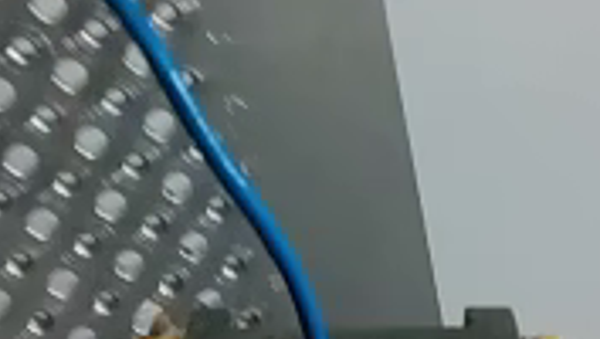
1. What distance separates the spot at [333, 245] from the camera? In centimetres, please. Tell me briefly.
Looks like 31.9 centimeters.
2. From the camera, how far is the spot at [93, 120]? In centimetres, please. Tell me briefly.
It's 29.3 centimeters away.
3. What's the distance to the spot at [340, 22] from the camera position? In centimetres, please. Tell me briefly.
Its depth is about 29.9 centimeters.
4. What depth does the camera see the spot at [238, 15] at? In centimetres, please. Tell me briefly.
Approximately 29.3 centimeters.
